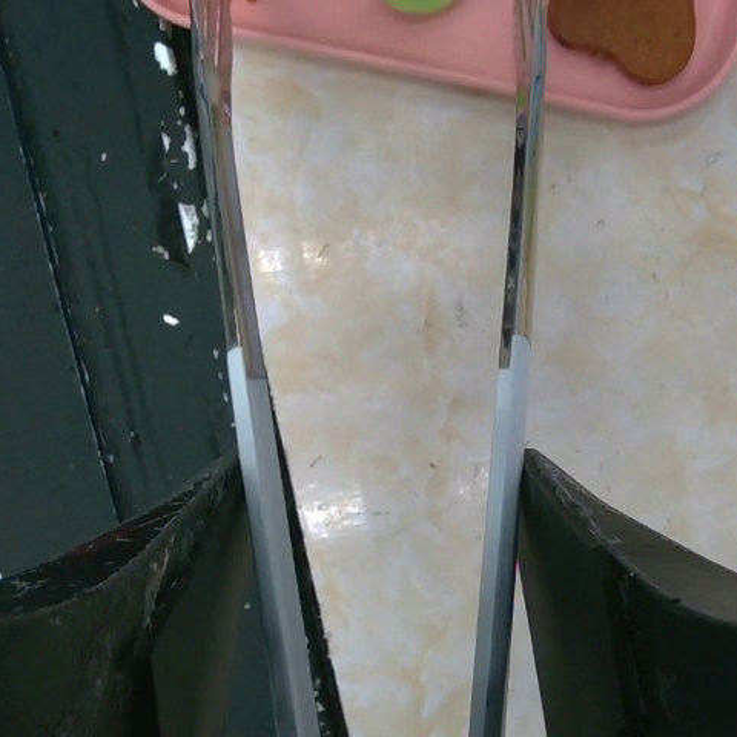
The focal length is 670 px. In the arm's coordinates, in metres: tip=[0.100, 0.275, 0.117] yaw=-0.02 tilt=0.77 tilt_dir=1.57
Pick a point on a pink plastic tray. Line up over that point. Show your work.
Pink plastic tray: at (450, 46)
Going straight down, the gripper lands at: (394, 399)
Offset right in the picture ≈ 0.019 m
Offset up in the picture ≈ 0.127 m
Picture right, in the arm's axes = (cos(yaw), sin(yaw)) = (cos(-0.02), sin(-0.02)) = (1.000, -0.020)
Picture up, in the arm's axes = (-sin(yaw), cos(yaw)) = (0.020, 1.000)
Move = offset right × picture right + offset up × picture up = 0.019 × (1.000, -0.020) + 0.127 × (0.020, 1.000) = (0.022, 0.127) m
New position = tip + move = (0.100, 0.275) + (0.022, 0.127) = (0.122, 0.402) m
Length of the move = √(0.022² + 0.127²) = 0.129 m
Lined up before moving (within 0.02 m)? 0.129 ≥ 0.02, so no
